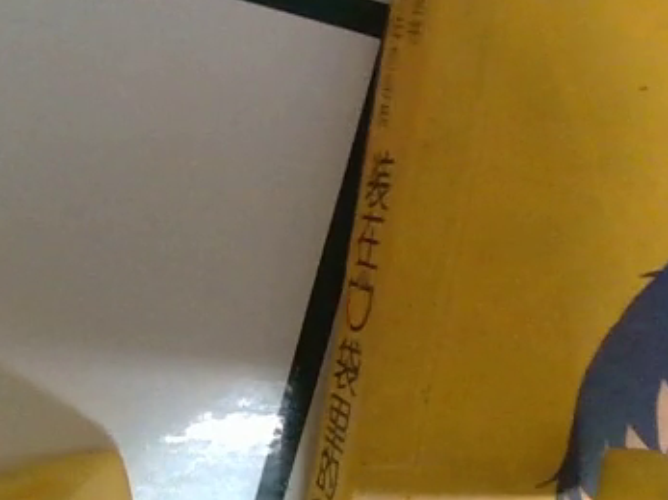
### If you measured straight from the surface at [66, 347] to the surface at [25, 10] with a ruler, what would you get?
approximately 1.4 inches

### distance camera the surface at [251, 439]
approximately 3.8 inches

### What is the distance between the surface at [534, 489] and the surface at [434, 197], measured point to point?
approximately 1.7 inches

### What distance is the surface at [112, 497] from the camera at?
approximately 3.6 inches

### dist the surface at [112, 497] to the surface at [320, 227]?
approximately 1.6 inches

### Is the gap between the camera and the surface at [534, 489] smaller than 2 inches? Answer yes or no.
no

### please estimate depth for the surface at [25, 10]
approximately 2.8 inches

